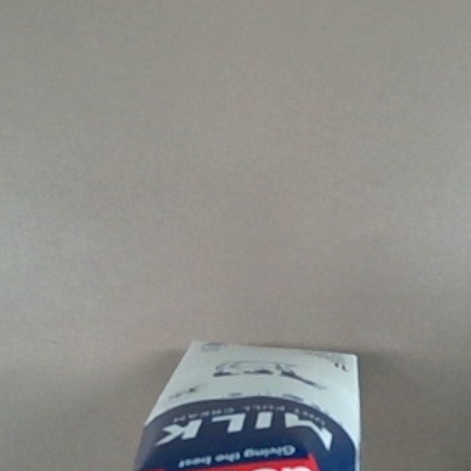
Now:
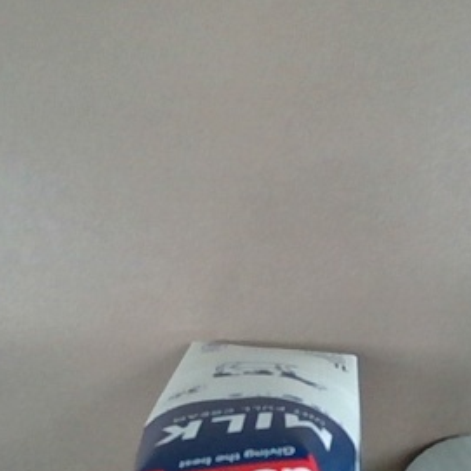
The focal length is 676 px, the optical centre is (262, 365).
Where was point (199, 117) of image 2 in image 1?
[260, 190]
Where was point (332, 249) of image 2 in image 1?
[374, 312]
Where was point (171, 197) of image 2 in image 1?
[231, 259]
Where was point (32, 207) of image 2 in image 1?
[103, 262]
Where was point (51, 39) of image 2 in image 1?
[131, 115]
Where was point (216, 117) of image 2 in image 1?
[276, 191]
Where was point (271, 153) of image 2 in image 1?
[324, 225]
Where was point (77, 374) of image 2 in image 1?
[135, 415]
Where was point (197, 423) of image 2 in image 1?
moved
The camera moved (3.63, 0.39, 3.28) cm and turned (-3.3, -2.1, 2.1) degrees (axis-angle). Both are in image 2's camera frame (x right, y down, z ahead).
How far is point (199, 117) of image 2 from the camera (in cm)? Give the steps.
Match in image 1: (260, 190)
Lens distortion: small
With the camera's turn undone = (260, 190) rotated by (3.3, 2.1, -2.1) degrees = (278, 147)
Shift in x = 278 - 199 = 79 px
Pixels from centre = 278 - 262 = 16 px
Depth = (focal length · move right - pixels from centre · move ahead) / shift = (676 · 3.63 - 16 · 3.28) / 79 = (2453.88 - 52.48) / 79 = 2401.4 / 79 = 30.4 cm
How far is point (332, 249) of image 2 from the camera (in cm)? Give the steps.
Match in image 1: (374, 312)
Lens distortion: small
With the camera's turn undone = (374, 312) rotated by (3.3, 2.1, -2.1) degrees = (398, 268)
Shift in x = 398 - 332 = 66 px
Pixels from centre = 398 - 262 = 136 px
Depth = (focal length · move right - pixels from centre · move ahead) / shift = (676 · 3.63 - 136 · 3.28) / 66 = (2453.88 - 446.08) / 66 = 2007.8 / 66 = 30.4 cm
